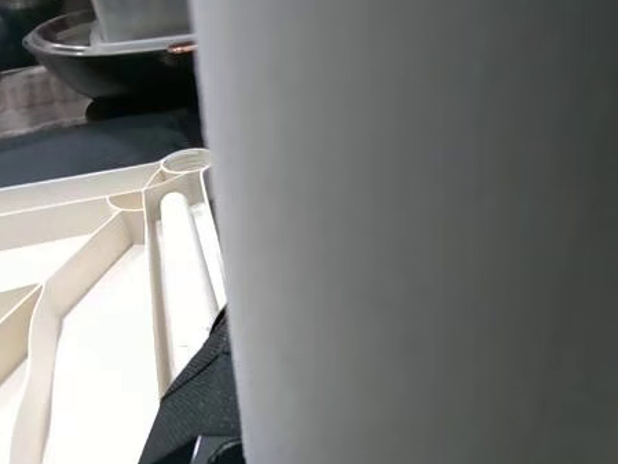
the spot at (69, 332) z distance from camera ... 362 mm.
range to the spot at (384, 32) ... 29 mm.
the spot at (384, 203) / the spot at (69, 332) distance ... 370 mm.
farther item, the spot at (475, 266) vs the spot at (196, 391) ... The spot at (196, 391).
dist the spot at (196, 391) to the spot at (500, 15) ... 60 mm.
the spot at (500, 15) depth from viewpoint ... 27 mm.
distance between the spot at (475, 266) and the spot at (534, 252) ... 4 mm.
